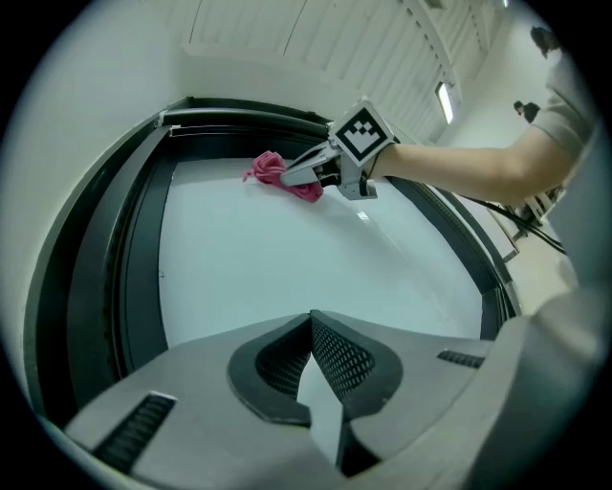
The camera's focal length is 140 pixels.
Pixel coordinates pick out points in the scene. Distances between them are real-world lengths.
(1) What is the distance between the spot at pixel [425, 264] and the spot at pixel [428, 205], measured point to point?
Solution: 36.4 centimetres
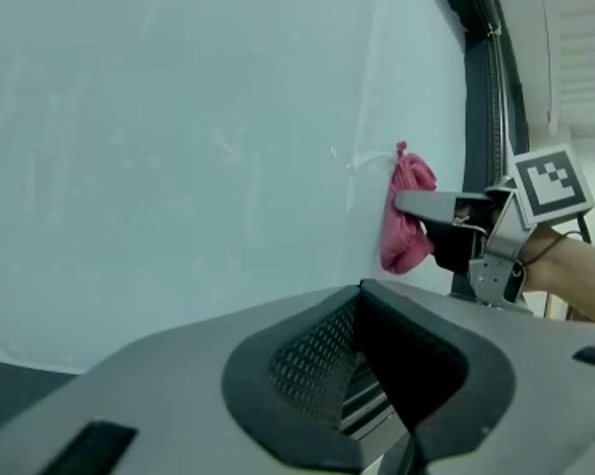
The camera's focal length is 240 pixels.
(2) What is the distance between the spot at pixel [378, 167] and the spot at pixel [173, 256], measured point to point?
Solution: 22.4 centimetres
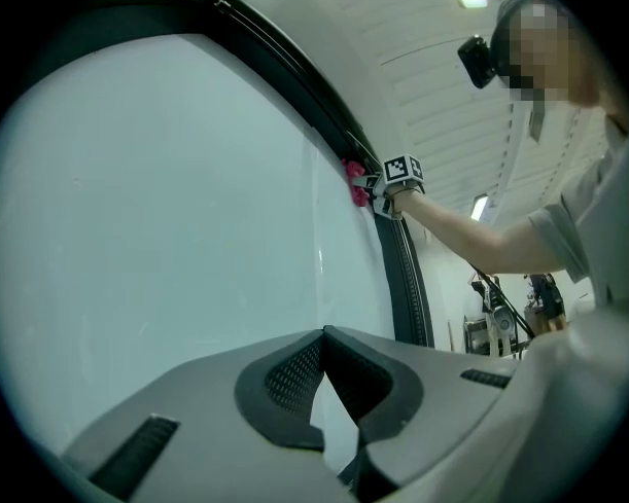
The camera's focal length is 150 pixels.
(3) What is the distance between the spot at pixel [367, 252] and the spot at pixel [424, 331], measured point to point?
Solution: 33.6 centimetres
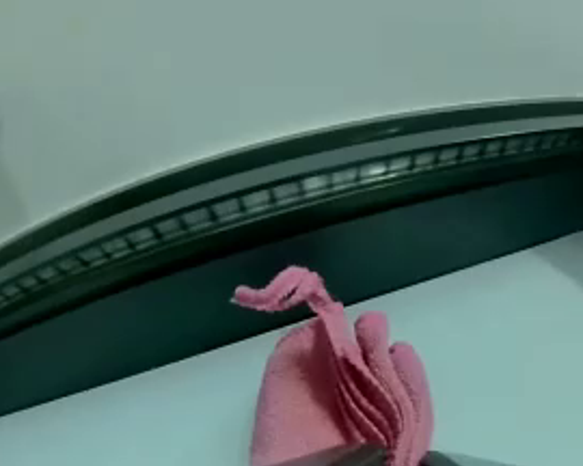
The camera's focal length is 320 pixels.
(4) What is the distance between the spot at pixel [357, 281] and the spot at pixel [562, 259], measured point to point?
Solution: 14.4 centimetres
